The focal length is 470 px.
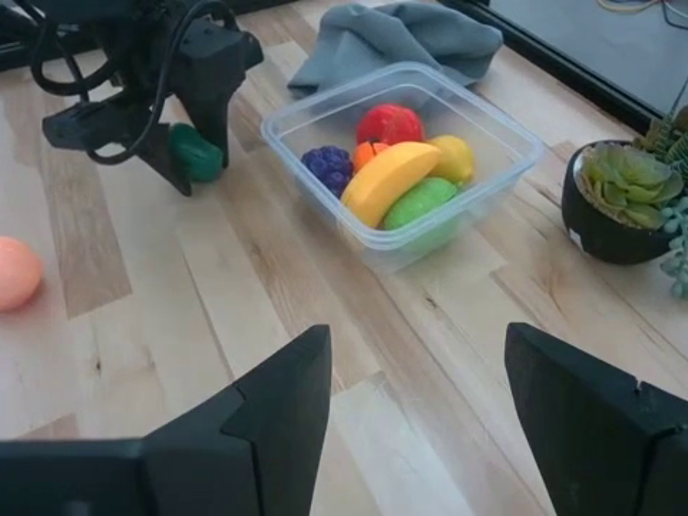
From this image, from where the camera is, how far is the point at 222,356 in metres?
0.32

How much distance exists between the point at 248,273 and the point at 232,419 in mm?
308

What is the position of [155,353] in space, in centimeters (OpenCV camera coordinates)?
(-12.8, 6.5, 32.6)

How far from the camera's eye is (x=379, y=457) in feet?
0.90

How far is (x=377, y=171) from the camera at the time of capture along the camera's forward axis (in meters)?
0.33

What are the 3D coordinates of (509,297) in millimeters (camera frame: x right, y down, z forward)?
(124, 29, 339)

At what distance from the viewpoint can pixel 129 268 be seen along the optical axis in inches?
14.79

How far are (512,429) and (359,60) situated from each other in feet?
1.22

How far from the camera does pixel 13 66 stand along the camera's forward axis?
0.58 metres

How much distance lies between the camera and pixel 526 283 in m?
0.35

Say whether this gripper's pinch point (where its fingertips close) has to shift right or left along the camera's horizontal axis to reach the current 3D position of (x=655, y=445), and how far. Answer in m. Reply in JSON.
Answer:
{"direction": "right", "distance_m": 0.020}

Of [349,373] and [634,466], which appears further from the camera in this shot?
[349,373]

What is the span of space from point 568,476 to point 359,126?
0.38 metres

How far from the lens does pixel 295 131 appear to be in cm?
39.3

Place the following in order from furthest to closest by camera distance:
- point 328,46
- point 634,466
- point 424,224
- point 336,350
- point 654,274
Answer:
point 328,46, point 654,274, point 336,350, point 424,224, point 634,466

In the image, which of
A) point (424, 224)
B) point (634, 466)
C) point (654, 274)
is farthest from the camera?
point (654, 274)

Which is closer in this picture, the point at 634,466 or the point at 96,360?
the point at 634,466

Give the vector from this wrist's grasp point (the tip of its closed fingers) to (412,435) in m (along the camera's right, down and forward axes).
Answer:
(0.024, 0.089, 0.173)

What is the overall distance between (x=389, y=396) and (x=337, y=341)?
53mm

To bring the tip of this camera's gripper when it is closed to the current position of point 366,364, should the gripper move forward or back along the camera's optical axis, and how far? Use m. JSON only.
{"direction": "forward", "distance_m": 0.204}

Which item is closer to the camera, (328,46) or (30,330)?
(30,330)

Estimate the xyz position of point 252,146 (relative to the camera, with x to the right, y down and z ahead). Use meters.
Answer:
(-0.089, -0.109, 0.465)

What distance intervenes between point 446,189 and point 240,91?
11.71 inches

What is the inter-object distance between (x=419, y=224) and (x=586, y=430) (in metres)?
0.23

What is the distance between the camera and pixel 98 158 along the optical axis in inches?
13.85

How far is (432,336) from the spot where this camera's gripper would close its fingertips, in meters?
0.22

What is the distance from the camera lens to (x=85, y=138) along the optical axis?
32.4 centimetres
